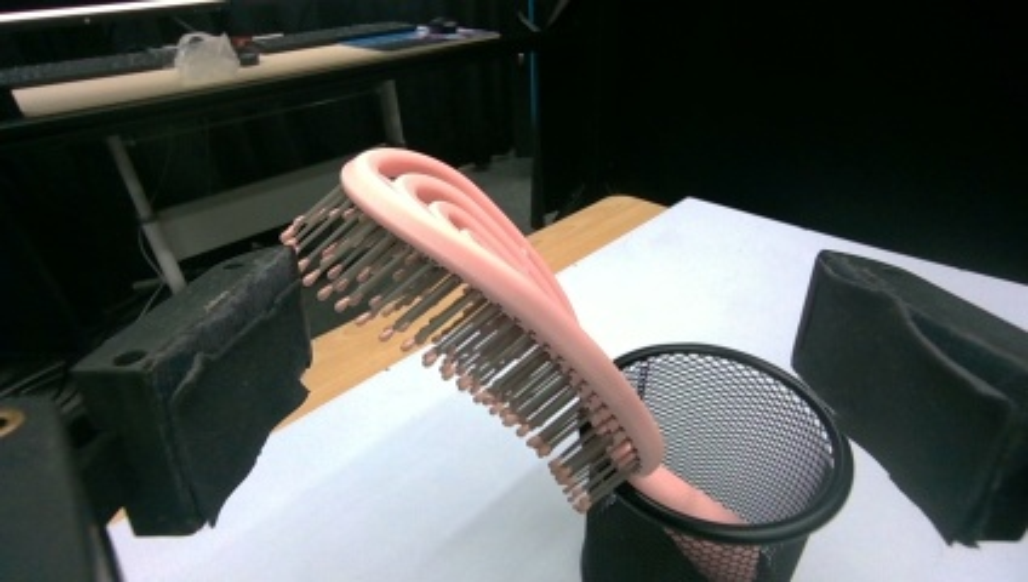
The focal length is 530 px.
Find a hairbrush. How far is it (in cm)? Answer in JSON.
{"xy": [413, 250], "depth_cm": 10.2}
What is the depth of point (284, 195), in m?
1.638
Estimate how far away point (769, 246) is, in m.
0.491
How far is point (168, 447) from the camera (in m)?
0.064
